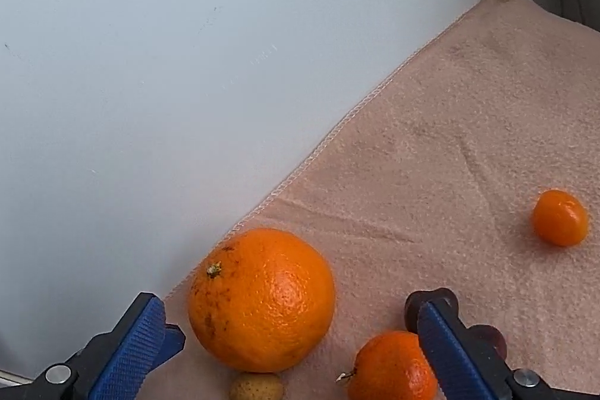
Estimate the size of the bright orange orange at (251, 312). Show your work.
True size ≈ 6.8 cm
Edge pixels: (215, 356), (308, 244)
Apparent size = sqrt((308 - 215)^2 + (356 - 244)^2) = 146 px
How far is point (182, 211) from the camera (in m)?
0.207
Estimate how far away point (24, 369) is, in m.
0.204
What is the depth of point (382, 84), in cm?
22.6
